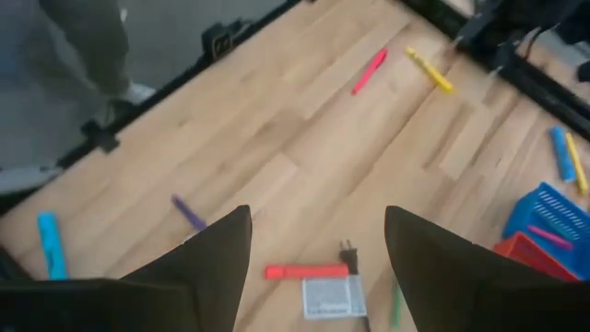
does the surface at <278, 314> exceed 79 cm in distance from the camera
Nope.
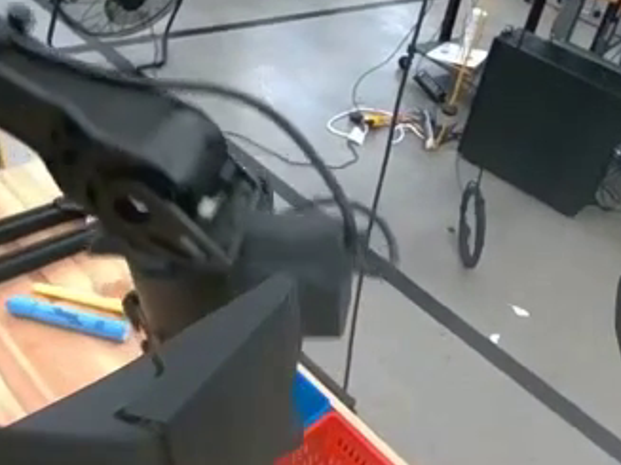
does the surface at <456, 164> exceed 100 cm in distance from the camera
Yep.
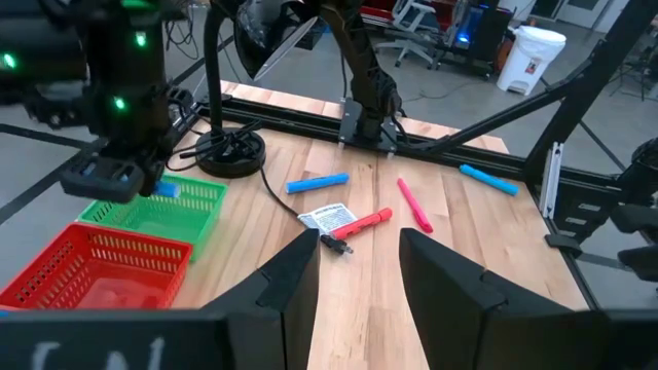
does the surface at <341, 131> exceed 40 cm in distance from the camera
Yep.
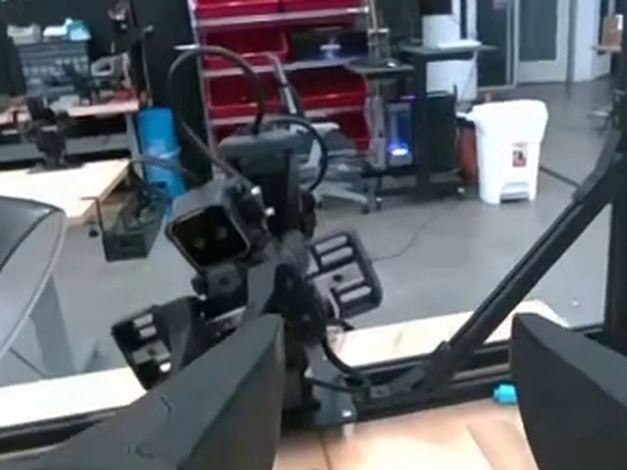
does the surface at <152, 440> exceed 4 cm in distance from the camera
Yep.
